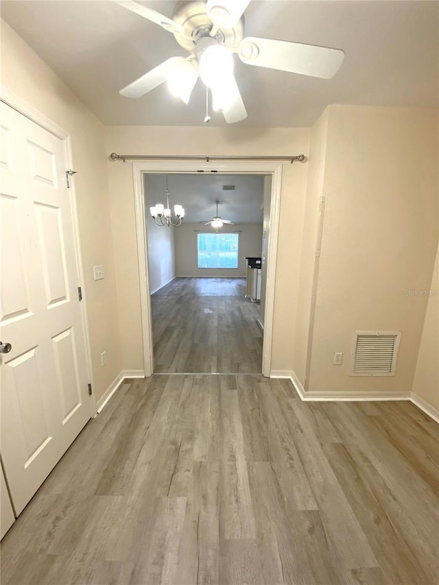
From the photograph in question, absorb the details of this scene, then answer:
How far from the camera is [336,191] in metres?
1.75

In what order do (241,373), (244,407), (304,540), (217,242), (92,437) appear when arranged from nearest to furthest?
1. (304,540)
2. (92,437)
3. (244,407)
4. (241,373)
5. (217,242)

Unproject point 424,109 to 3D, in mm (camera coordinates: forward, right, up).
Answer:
(1664, 1533, 1367)

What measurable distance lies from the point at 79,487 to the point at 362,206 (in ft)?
8.86

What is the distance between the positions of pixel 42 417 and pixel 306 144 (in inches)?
111

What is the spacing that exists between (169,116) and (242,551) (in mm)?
2759

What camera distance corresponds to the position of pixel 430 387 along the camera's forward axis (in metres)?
1.91

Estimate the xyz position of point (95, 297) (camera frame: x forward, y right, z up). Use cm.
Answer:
(185, -103, -5)

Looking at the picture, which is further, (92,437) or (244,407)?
(244,407)

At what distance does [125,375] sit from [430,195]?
3.20 m

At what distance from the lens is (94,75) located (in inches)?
54.1

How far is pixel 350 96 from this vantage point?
155cm

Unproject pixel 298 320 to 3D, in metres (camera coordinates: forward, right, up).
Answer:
(2.26, 0.79, -0.28)

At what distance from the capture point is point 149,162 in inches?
79.0

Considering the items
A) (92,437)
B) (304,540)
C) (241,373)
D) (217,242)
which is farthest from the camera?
(217,242)

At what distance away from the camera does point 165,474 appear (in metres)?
1.37

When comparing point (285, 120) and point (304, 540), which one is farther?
point (285, 120)

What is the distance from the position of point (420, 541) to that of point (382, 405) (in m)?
1.09

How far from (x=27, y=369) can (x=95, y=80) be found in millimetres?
1790

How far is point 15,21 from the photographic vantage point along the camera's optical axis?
1047 mm

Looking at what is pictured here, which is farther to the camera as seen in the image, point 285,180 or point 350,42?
point 285,180

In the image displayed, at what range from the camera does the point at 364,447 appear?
5.13 feet

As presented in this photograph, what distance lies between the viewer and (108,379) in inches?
81.4
